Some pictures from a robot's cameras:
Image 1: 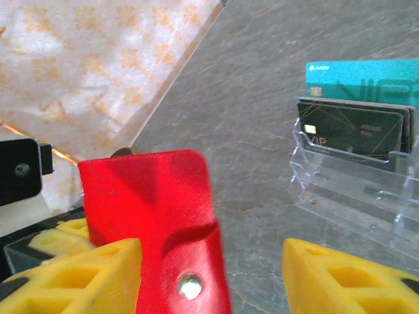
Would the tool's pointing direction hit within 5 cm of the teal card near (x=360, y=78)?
nope

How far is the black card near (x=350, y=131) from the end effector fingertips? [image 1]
It's 17.8 cm.

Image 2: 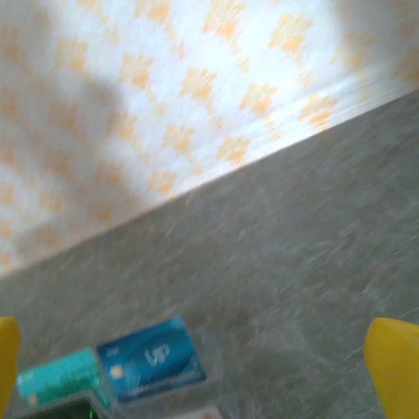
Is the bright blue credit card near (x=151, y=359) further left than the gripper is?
yep

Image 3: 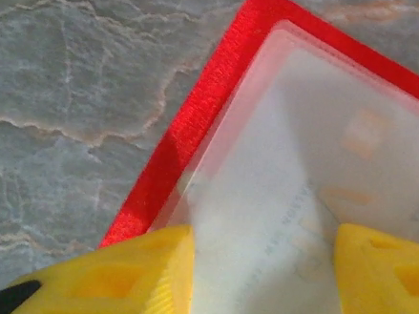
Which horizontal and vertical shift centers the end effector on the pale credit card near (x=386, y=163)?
Move 2.9 cm right and 2.0 cm up to align with the pale credit card near (x=386, y=163).

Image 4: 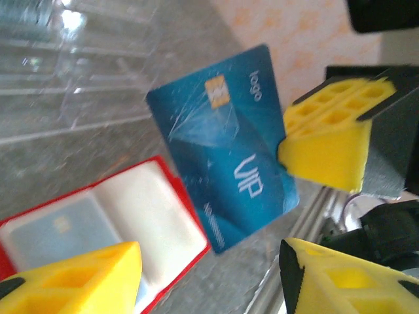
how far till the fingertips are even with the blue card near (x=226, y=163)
2.9 cm more.

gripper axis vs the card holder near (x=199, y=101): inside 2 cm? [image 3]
nope

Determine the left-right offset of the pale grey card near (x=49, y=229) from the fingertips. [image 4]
Roughly 10.5 cm left for the pale grey card near (x=49, y=229).

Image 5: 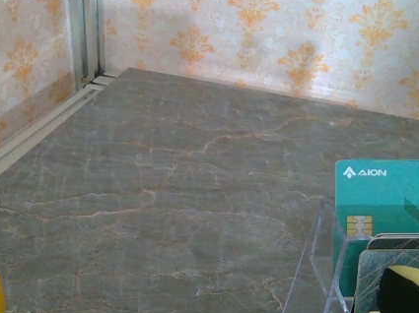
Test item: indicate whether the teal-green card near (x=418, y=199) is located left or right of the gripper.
right

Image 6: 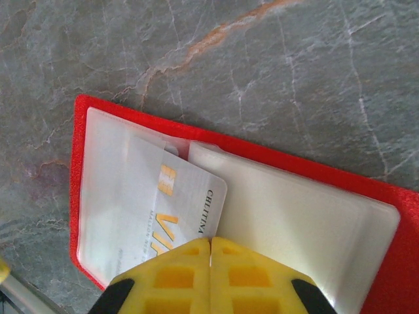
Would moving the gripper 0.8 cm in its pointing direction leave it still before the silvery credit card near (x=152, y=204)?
yep

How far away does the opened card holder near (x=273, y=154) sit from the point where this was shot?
8.8 cm from the camera.

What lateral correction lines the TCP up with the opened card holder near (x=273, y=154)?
Just about 2.1 cm right.

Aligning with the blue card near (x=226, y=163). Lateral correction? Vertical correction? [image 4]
Adjust 0.7 cm right and 2.2 cm up.

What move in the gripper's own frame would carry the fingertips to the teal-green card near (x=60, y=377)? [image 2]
About 11.9 cm left, 19.9 cm down and 13.8 cm forward.

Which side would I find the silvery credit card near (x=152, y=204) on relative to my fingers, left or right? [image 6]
Left, I think.

